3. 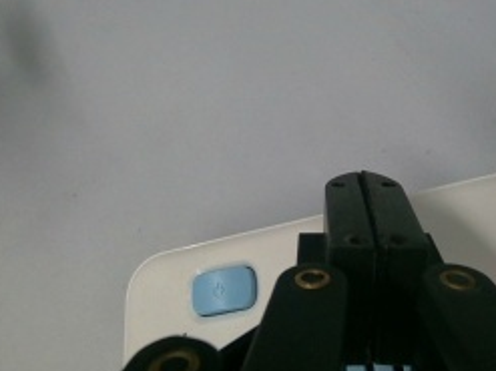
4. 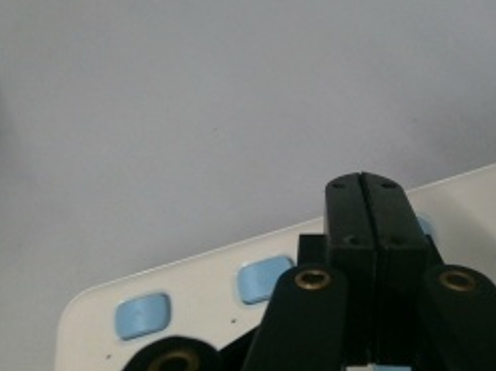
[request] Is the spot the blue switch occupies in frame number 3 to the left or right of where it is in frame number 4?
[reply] right
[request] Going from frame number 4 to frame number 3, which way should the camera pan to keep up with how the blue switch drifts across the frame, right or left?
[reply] right
